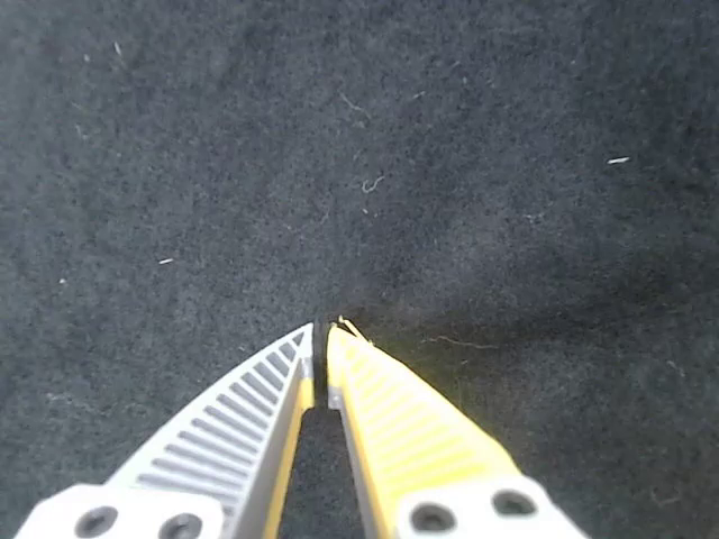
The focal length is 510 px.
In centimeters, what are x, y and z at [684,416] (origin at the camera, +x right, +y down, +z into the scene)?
(8.8, 4.0, 13.3)

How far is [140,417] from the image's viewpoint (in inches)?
5.21

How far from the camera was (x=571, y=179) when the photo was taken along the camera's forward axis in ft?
0.408

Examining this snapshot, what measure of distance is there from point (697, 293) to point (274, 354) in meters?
0.105

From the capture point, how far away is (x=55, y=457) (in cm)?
13.4

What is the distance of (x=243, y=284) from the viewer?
12.8 cm

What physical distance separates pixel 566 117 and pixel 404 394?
0.251 feet

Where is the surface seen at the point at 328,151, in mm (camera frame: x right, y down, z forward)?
(-4, -27, 123)

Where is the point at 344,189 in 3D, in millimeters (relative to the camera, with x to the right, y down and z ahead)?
(-1, -18, 125)

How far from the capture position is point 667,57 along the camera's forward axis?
121 mm

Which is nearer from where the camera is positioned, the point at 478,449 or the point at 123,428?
the point at 478,449

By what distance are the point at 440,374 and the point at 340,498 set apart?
42 mm

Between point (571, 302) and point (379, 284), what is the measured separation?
48mm

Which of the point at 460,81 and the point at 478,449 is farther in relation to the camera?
the point at 460,81

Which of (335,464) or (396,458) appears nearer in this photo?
(396,458)

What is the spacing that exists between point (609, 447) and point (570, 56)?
0.099 metres

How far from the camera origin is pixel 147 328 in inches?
5.09

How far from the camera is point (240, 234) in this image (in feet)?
0.414

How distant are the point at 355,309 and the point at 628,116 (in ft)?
0.263

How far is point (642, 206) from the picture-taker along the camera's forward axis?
0.125m

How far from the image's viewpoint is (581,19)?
12.0 centimetres
